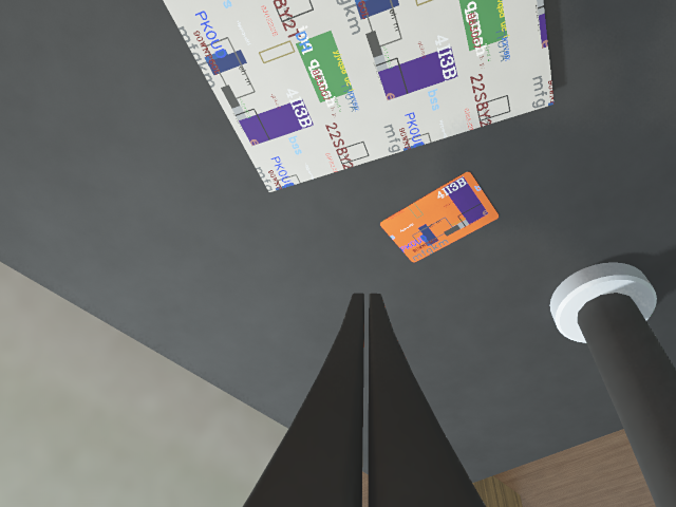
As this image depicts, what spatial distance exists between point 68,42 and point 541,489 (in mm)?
2782

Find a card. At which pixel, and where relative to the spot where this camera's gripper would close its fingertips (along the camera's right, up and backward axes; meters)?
[440, 218], offset (0.081, 0.040, -0.294)

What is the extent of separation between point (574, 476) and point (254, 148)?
2.615m

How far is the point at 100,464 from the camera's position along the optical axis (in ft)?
1.955

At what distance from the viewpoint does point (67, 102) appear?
13.79 inches

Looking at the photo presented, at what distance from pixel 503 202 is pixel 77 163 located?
33.8cm

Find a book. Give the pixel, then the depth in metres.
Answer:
(363,74), 0.312 metres

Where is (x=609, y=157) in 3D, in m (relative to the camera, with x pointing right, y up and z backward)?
(0.208, 0.073, -0.349)

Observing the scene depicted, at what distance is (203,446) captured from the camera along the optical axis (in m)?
0.711

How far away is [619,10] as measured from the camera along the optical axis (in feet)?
0.941

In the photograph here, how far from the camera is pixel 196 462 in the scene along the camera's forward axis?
2.265 feet

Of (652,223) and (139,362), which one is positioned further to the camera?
(139,362)

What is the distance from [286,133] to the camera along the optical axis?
0.342 m

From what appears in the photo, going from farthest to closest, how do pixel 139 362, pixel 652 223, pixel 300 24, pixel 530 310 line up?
pixel 139 362 > pixel 530 310 > pixel 652 223 > pixel 300 24

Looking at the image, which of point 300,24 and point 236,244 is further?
point 236,244

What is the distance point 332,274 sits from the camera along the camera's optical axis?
1.437 ft

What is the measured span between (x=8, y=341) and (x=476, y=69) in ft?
1.995

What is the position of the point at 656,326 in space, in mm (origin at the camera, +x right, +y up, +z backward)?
(322, -74, -459)

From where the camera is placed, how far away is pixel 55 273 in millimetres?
456
